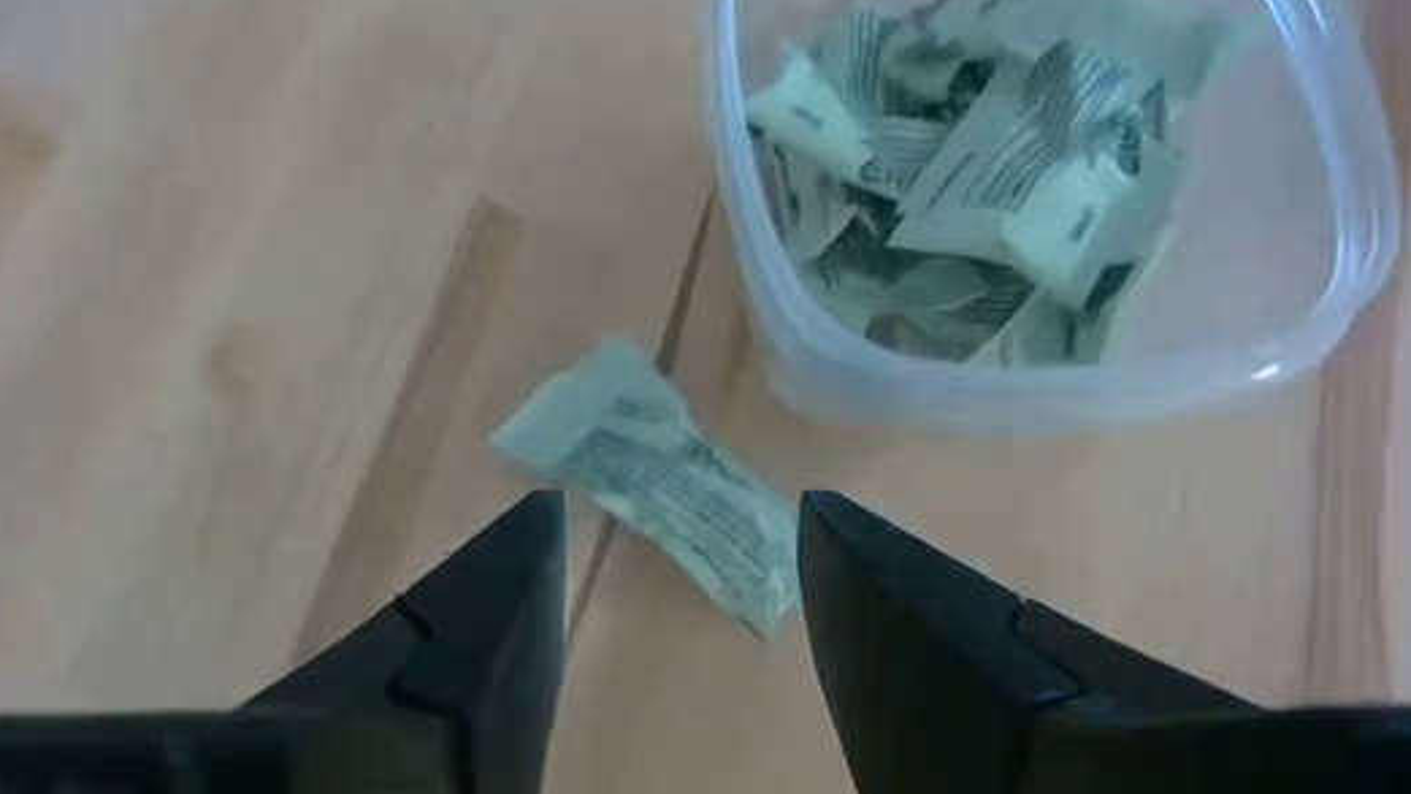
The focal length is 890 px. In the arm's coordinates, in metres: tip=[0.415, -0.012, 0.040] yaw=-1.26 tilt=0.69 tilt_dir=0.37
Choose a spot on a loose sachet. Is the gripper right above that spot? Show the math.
Loose sachet: pixel (651, 478)
Spot straight below the gripper: (691, 577)
Offset right in the picture ≈ -0.006 m
Offset up in the picture ≈ 0.016 m
Picture right, in the arm's axes = (cos(yaw), sin(yaw)) = (cos(-1.26), sin(-1.26)) = (0.306, -0.952)
Picture up, in the arm's axes = (-sin(yaw), cos(yaw)) = (0.952, 0.306)
Move = offset right · picture right + offset up · picture up = -0.006 · (0.306, -0.952) + 0.016 · (0.952, 0.306) = (0.013, 0.011) m
Target = tip + move = (0.415, -0.012) + (0.013, 0.011) = (0.428, -0.001) m
Length of the move = √(0.013² + 0.011²) = 0.017 m
Lined up (within 0.02 m)? 0.017 < 0.02, so yes
